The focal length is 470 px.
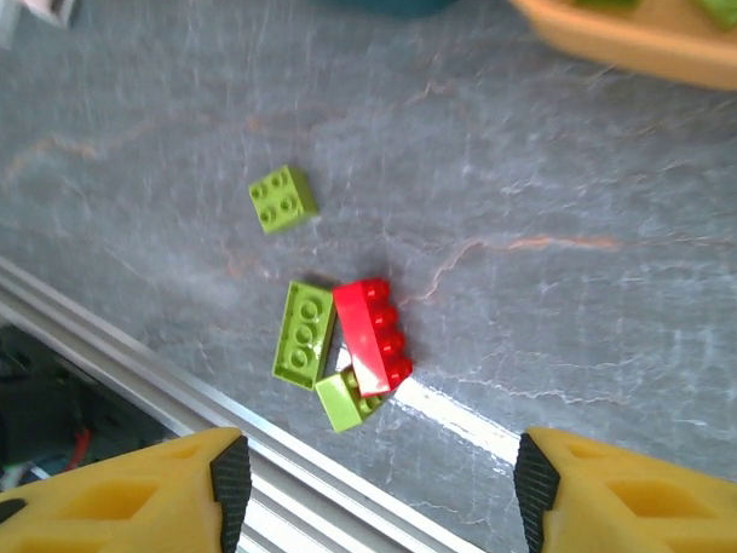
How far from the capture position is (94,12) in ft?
1.209

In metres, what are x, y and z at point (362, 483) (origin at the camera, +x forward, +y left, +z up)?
(0.304, 0.004, -0.133)

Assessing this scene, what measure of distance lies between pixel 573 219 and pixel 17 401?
1.296ft

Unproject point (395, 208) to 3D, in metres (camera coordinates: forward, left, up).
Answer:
(0.284, -0.016, 0.041)

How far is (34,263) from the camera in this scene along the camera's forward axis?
413 mm

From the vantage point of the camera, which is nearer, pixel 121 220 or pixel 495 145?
pixel 495 145

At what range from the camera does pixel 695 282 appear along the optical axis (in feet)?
0.744

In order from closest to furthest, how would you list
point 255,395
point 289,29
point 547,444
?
point 547,444 < point 289,29 < point 255,395

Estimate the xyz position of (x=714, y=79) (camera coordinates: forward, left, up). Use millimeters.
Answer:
(199, -151, 86)

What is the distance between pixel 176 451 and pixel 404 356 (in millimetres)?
212

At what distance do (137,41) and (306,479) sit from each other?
34.2 cm

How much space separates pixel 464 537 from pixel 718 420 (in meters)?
0.152

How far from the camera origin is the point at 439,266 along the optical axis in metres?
0.276

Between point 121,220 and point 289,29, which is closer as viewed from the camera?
point 289,29

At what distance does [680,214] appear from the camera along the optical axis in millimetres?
228

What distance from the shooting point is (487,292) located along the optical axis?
266mm

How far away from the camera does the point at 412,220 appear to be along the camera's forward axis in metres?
0.281

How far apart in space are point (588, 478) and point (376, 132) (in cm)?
24.8

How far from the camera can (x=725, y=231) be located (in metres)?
0.221

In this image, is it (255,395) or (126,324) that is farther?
(126,324)

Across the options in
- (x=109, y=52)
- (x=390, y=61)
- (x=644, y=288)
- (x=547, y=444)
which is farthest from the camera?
(x=109, y=52)

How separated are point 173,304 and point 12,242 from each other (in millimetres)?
189

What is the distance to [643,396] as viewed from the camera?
0.239 m
